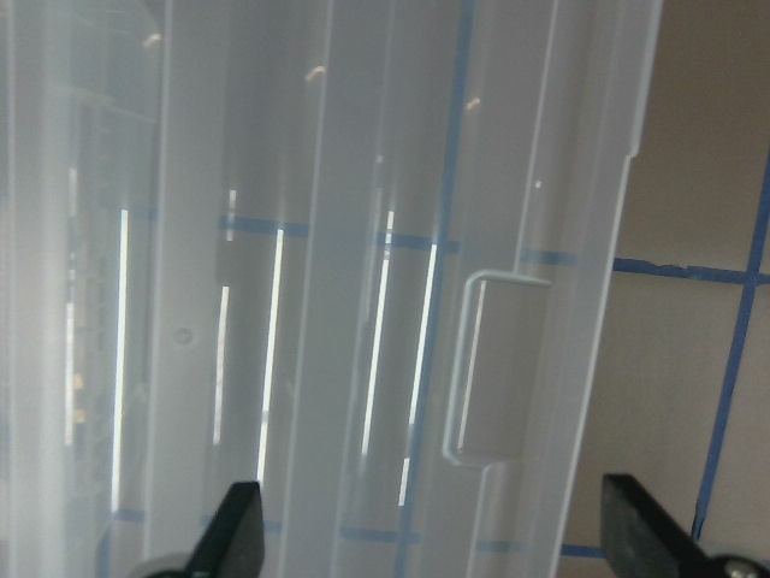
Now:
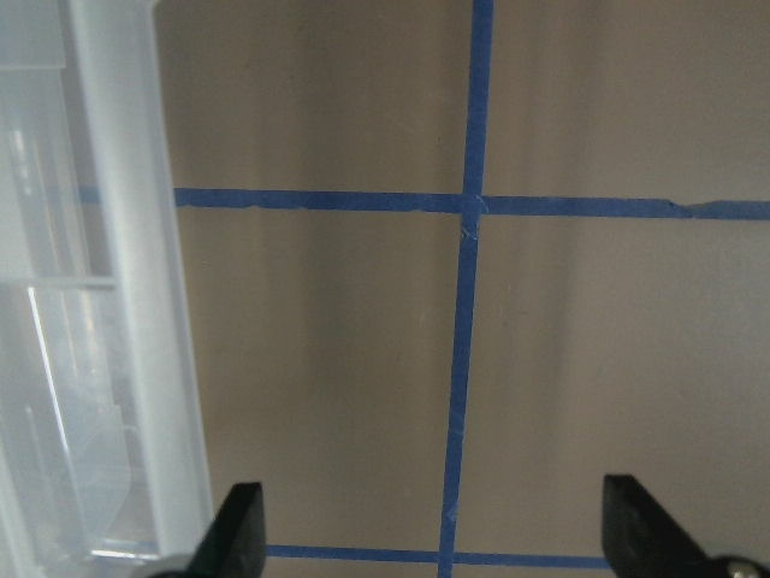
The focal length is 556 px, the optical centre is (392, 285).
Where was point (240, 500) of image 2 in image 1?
on the gripper
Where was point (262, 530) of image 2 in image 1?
on the gripper
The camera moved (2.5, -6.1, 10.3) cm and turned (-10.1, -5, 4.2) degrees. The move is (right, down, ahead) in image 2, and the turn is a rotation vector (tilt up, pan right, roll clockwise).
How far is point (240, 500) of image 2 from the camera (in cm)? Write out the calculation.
Match in image 1: it moves with the camera, so can't triangulate
Depth by eye ≈ 13.3 cm
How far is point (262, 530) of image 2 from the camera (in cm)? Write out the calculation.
Match in image 1: it moves with the camera, so can't triangulate
Depth by eye ≈ 14.5 cm
